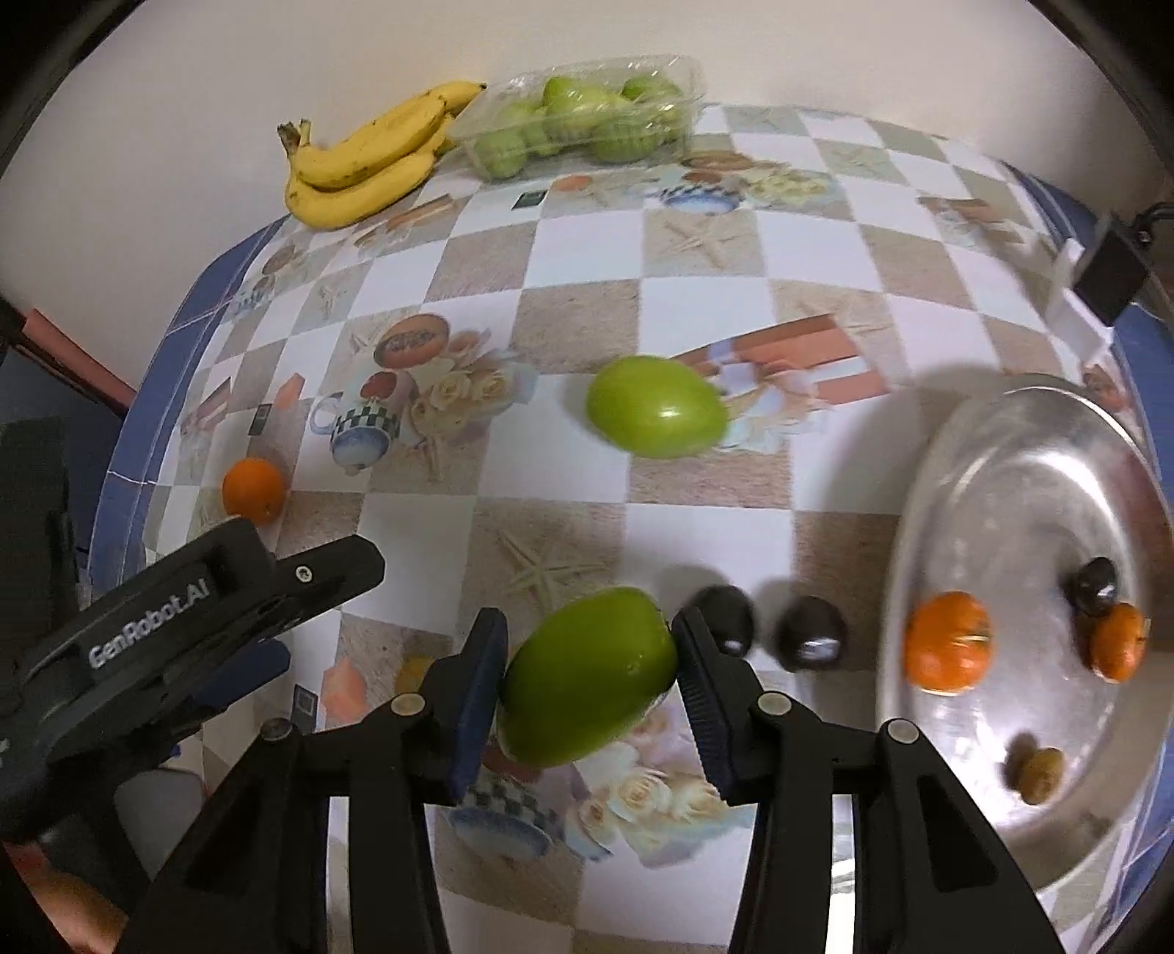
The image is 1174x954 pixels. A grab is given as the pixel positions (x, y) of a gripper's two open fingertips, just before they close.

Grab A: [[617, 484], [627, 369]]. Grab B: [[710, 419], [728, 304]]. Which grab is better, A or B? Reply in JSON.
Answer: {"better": "A", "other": "finger_hits_object"}

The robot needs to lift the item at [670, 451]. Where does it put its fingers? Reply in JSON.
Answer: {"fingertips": [[671, 506], [674, 353]]}

